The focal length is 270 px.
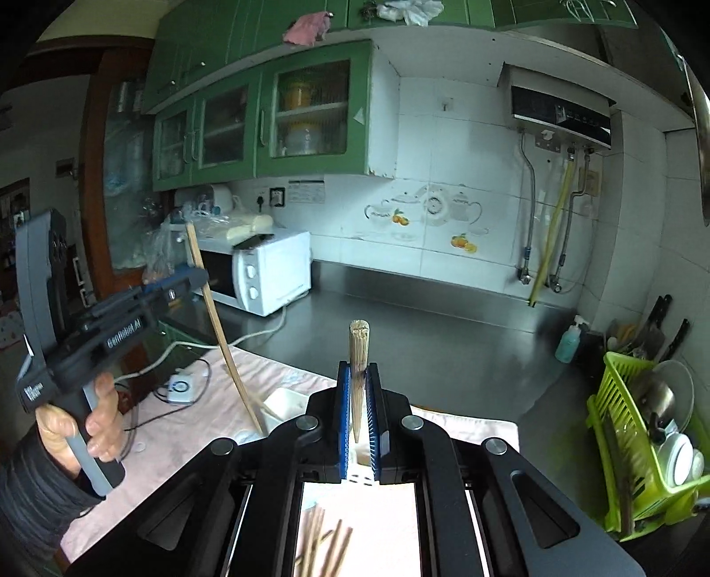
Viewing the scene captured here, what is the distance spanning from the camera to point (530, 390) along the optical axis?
1.984ft

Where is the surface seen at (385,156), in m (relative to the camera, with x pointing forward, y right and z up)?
(0.760, 0.098, 0.452)

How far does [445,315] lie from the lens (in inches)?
39.28

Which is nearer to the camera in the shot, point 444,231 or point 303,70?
point 303,70

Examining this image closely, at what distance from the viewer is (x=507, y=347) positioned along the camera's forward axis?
2.630ft

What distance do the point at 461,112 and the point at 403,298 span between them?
745mm

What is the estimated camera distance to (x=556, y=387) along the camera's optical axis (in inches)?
23.72

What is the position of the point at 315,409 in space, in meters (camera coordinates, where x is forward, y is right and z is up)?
(0.091, -0.014, -0.038)

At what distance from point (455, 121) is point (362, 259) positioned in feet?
2.125

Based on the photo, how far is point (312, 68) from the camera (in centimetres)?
57.7

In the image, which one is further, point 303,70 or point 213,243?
point 213,243

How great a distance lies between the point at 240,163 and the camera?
757 mm

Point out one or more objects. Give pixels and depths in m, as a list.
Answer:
- table (443, 355): 0.760 m

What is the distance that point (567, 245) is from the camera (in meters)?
0.735

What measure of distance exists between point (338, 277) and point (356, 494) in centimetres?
88.3

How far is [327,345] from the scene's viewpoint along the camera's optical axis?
0.783 m

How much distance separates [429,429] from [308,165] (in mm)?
751
